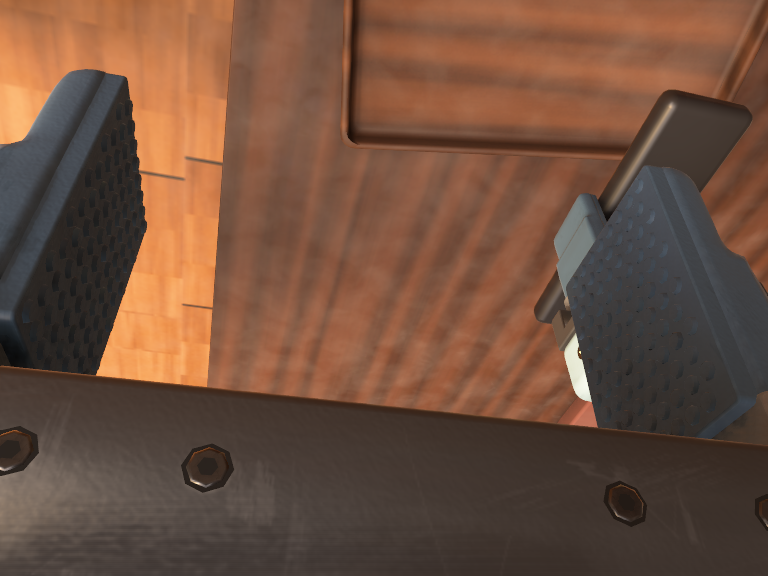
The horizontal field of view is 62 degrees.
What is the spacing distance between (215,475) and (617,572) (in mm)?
40

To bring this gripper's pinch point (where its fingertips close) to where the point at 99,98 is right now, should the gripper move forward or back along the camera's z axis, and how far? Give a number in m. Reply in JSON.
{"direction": "back", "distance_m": 0.027}

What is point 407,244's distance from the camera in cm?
72.9

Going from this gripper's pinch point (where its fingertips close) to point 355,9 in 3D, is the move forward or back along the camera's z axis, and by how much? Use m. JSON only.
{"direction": "forward", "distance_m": 0.402}

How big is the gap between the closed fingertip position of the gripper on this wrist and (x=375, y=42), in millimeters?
467

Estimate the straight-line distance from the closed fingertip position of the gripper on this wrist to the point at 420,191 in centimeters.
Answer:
55.3

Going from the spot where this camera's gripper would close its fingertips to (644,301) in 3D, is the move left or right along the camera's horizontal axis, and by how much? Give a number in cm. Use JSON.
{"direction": "right", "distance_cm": 4.8}

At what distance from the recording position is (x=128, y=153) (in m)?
0.11

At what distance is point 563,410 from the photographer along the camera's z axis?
38.68 inches

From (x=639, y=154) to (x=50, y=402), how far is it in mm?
326

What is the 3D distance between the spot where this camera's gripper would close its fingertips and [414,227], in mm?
584

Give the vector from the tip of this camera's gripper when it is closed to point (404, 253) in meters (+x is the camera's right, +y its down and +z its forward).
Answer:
(0.024, -0.021, 0.608)

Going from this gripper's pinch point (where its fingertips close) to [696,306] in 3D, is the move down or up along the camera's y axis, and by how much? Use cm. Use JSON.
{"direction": "down", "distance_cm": 2.1}

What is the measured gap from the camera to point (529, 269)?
763mm

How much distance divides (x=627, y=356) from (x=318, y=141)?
543 millimetres

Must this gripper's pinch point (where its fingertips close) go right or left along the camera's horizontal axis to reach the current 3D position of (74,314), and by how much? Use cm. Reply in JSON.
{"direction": "left", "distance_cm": 4.6}

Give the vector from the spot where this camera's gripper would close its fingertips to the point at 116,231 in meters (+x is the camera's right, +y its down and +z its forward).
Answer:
(-0.047, 0.008, -0.016)

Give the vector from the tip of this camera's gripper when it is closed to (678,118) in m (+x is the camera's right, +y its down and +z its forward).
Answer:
(0.145, -0.065, 0.185)

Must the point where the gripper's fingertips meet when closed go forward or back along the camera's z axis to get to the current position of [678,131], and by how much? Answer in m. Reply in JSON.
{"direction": "forward", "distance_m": 0.190}

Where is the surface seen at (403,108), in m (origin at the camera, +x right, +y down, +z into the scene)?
(0.018, -0.169, 0.601)
